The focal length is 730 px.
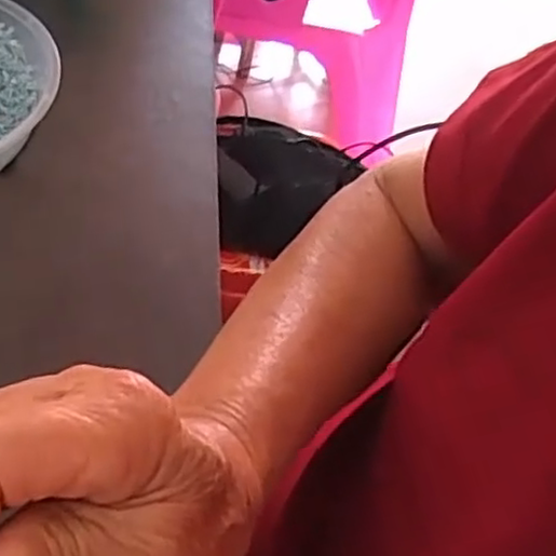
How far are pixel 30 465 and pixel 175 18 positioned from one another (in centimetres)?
44.9

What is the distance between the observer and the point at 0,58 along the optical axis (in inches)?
17.22

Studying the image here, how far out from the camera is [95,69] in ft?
1.565

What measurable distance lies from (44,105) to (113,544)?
27.6 cm

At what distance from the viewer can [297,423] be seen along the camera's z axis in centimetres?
28.4

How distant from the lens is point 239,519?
0.234 metres

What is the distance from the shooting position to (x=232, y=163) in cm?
81.8

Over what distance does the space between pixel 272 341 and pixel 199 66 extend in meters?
0.277

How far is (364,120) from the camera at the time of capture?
163.5 centimetres

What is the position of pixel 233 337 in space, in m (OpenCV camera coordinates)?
(-0.020, 0.023, 0.312)

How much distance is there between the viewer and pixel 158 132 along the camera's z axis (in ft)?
1.492

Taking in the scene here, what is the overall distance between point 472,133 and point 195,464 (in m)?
0.187

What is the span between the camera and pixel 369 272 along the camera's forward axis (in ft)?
1.135

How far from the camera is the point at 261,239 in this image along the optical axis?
818 millimetres

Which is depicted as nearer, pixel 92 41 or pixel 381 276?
pixel 381 276

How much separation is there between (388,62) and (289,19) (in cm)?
28.7

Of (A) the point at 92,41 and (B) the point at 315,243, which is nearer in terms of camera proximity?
(B) the point at 315,243

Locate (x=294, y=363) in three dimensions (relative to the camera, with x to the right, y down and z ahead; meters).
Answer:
(0.004, 0.031, 0.297)

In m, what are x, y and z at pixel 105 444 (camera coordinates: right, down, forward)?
(-0.044, 0.041, 0.189)

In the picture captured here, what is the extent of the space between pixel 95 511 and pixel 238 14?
110.9cm
